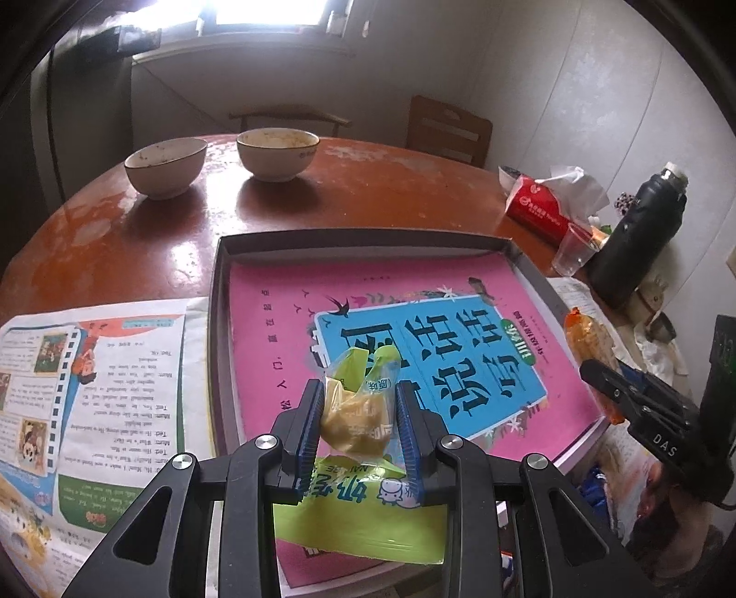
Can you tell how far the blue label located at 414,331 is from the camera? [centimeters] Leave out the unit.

20.7

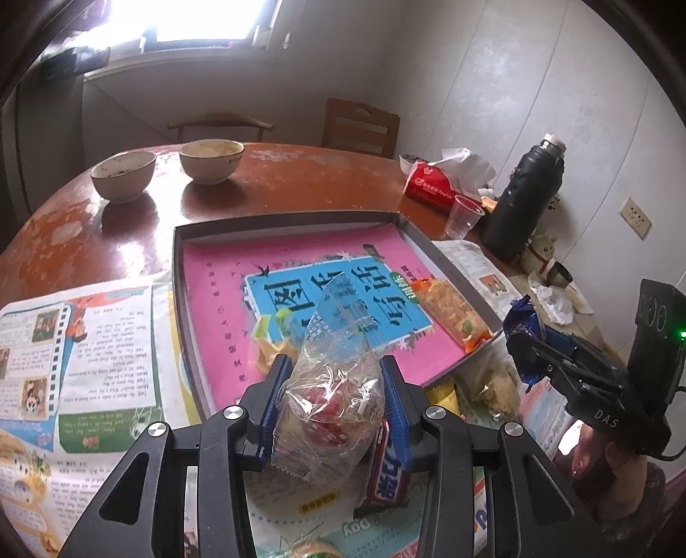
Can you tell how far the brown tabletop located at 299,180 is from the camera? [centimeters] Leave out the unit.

47.4

